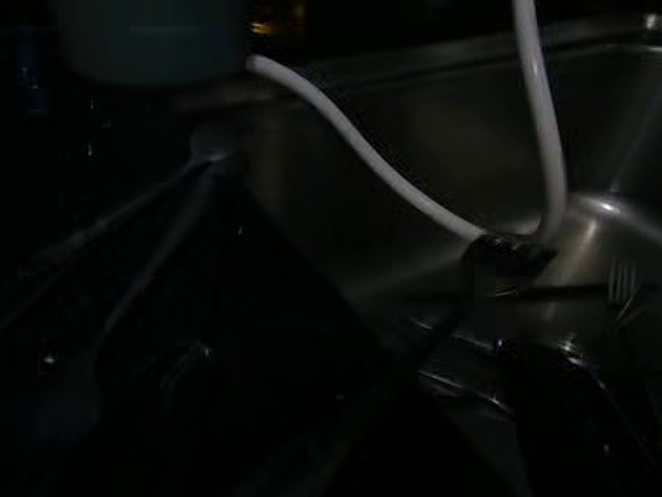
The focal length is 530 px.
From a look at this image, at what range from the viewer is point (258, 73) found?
32.9cm

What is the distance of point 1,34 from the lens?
0.316 metres

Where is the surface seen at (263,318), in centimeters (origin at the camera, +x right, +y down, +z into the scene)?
(-1.6, 1.6, 12.4)

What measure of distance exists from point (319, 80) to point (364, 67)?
40mm

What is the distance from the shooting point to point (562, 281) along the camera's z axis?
0.510 m

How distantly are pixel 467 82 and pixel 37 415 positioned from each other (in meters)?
0.392

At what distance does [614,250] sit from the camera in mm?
535

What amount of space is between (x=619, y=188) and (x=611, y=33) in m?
0.150

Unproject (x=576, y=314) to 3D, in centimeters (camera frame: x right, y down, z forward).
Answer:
(22.1, 5.9, 48.0)

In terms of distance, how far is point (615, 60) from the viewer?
1.620 feet

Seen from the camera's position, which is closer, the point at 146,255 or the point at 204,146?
the point at 146,255

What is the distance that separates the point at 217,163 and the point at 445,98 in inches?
9.70

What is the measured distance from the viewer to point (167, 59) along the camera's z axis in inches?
10.49

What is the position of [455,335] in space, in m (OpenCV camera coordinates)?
(0.105, 0.073, 0.449)

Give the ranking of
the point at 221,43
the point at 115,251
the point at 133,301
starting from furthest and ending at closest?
the point at 221,43, the point at 115,251, the point at 133,301

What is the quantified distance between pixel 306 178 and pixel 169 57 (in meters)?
0.135

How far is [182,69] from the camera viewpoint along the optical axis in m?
0.273

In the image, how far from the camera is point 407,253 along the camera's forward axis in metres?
0.483

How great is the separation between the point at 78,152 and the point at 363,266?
28.0 cm

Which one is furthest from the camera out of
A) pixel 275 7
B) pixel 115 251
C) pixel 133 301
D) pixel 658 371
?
pixel 658 371

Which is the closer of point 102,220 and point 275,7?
point 102,220

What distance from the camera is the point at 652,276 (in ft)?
1.673

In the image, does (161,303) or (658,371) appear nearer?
(161,303)
